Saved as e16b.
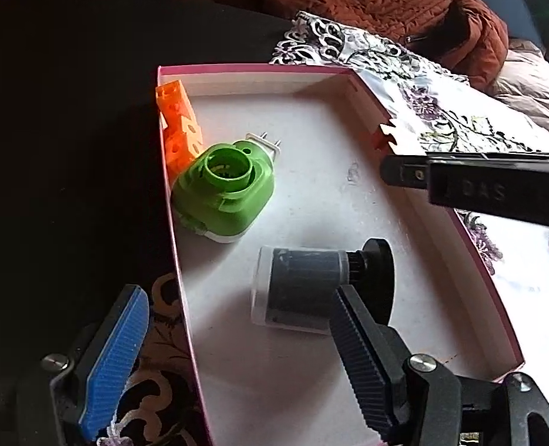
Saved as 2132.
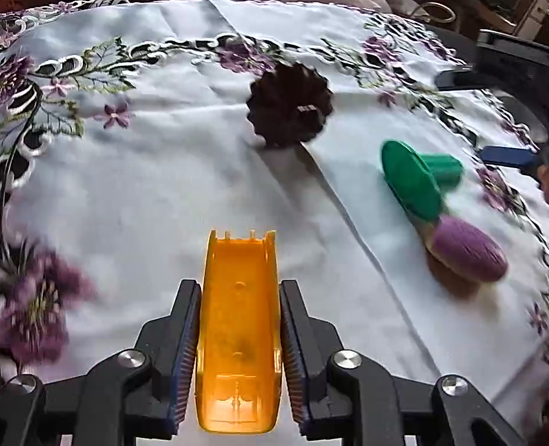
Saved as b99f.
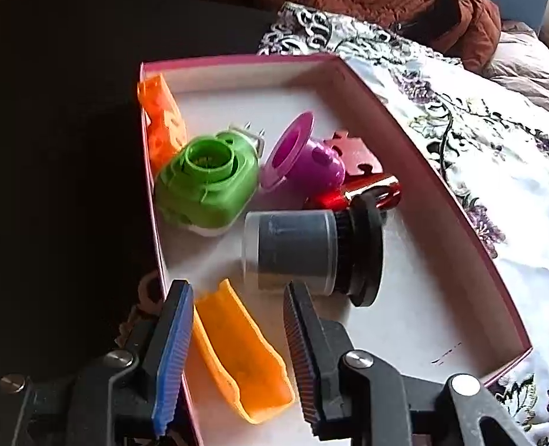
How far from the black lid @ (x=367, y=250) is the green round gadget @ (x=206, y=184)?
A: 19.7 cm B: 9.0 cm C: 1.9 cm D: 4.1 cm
B: 9.0 cm
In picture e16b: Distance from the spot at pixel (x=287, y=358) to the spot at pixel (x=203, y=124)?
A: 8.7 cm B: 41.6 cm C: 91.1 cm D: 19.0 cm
D: 19.0 cm
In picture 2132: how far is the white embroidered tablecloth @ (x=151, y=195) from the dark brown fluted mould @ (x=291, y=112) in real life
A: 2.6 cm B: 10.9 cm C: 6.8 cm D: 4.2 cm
B: 10.9 cm
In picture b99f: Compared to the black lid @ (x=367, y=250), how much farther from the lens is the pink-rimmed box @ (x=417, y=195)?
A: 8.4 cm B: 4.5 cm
A: 8.4 cm
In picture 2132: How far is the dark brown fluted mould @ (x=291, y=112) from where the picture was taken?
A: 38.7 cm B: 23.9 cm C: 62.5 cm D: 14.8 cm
B: 23.9 cm
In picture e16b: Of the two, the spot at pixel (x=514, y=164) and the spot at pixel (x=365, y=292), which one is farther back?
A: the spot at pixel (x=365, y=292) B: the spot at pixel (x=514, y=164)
A: the spot at pixel (x=365, y=292)
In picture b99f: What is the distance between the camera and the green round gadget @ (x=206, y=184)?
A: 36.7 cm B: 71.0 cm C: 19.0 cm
C: 19.0 cm
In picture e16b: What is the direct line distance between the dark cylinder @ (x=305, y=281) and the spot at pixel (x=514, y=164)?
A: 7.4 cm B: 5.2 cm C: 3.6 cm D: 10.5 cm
D: 10.5 cm
